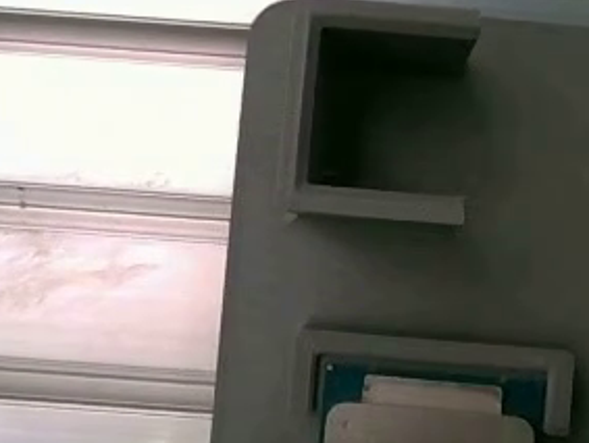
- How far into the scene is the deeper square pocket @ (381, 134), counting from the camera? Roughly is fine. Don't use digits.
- eighteen centimetres
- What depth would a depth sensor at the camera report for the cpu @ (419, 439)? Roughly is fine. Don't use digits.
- sixteen centimetres
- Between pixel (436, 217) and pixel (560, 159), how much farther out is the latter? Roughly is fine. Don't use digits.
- four centimetres
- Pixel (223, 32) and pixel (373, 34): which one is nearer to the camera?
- pixel (373, 34)
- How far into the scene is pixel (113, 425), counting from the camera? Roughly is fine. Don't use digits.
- nineteen centimetres
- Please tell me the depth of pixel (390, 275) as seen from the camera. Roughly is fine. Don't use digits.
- eighteen centimetres
